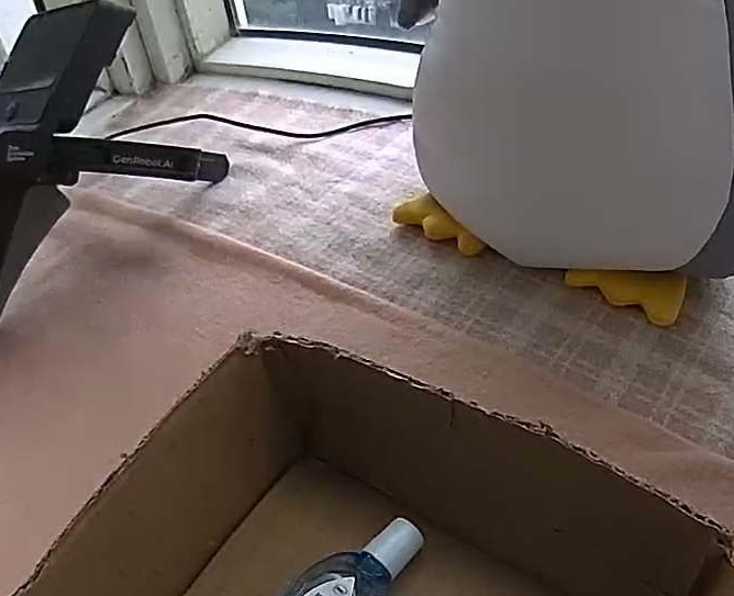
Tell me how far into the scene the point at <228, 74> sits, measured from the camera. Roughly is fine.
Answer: Approximately 56 centimeters.
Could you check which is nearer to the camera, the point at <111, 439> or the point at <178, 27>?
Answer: The point at <111, 439>.
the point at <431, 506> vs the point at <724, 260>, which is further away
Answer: The point at <724, 260>.
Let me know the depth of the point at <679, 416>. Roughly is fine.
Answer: Approximately 25 centimeters.
